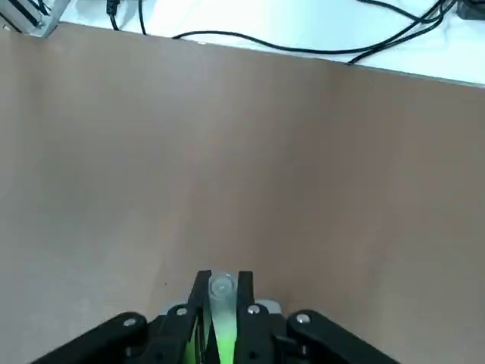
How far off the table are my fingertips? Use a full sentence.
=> The tool tip's height over the table is 15.0 cm.
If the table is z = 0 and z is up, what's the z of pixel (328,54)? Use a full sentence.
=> Measured up from the table, pixel (328,54) is at 0.0 cm.
